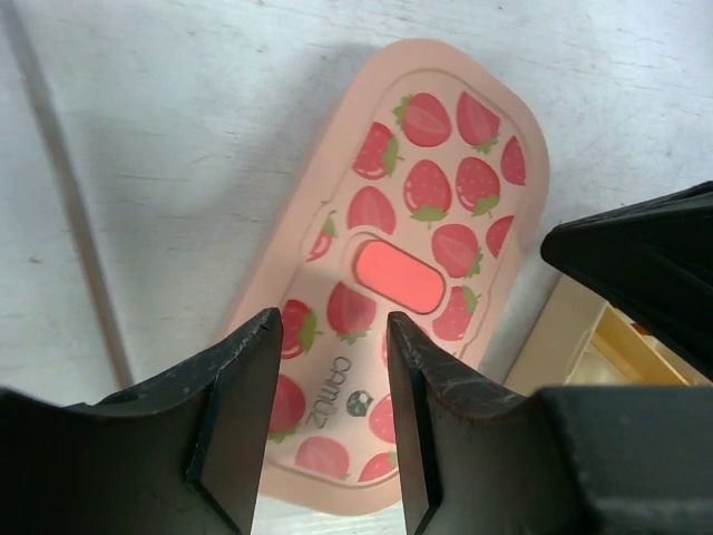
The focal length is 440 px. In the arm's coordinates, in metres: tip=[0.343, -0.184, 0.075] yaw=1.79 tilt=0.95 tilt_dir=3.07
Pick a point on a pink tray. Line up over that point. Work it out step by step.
Pink tray: at (412, 216)
Spot straight below the gripper: (321, 317)
Offset right in the image ≈ 0.035 m
Offset up in the image ≈ 0.038 m
Image right, in the arm's axes = (cos(yaw), sin(yaw)) = (cos(1.79), sin(1.79)) = (-0.217, 0.976)
Image up, in the arm's axes = (-sin(yaw), cos(yaw)) = (-0.976, -0.217)
Move = offset right * image right + offset up * image up = 0.035 * (-0.217, 0.976) + 0.038 * (-0.976, -0.217) = (-0.045, 0.026) m
New position = tip + move = (0.343, -0.184) + (-0.045, 0.026) = (0.298, -0.158) m
Distance to move = sqrt((-0.045)^2 + 0.026^2) = 0.052 m
Already lined up (within 0.02 m)? 0.052 >= 0.02, so no
